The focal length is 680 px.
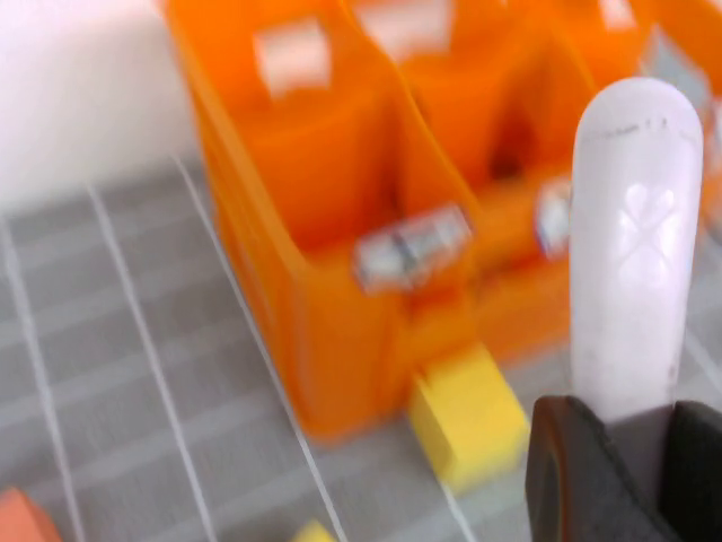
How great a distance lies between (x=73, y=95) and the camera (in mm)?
335

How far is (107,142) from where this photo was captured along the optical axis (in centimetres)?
36.3

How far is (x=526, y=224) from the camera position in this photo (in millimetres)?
230

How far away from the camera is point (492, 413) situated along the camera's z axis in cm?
28.2

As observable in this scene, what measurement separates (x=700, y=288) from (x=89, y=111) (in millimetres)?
333

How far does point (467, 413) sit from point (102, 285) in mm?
198

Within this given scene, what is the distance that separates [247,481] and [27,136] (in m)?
0.202

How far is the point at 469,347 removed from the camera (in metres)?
0.292

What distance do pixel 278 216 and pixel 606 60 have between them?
0.173m

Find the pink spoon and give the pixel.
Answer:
[631,242]

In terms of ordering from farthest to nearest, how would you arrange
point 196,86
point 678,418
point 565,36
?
point 565,36 → point 196,86 → point 678,418

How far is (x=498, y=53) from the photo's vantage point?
0.296 metres

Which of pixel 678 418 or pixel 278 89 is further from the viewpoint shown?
pixel 278 89

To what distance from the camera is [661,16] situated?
0.300 metres

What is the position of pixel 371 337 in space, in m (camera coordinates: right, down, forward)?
(0.005, 0.020, 0.242)

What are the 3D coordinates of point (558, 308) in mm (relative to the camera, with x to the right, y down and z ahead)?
(91, 13, 307)

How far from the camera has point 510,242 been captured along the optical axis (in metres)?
0.233
